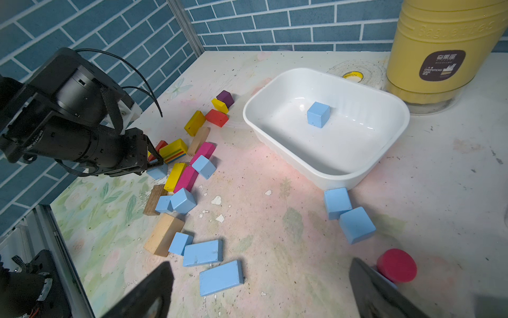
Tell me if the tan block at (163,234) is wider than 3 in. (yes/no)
no
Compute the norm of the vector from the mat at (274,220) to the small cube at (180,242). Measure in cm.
about 16.3 cm
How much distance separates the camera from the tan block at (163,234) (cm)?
about 30.3 cm
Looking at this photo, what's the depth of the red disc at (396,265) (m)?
about 0.188 m
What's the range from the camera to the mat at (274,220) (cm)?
about 28.6 cm
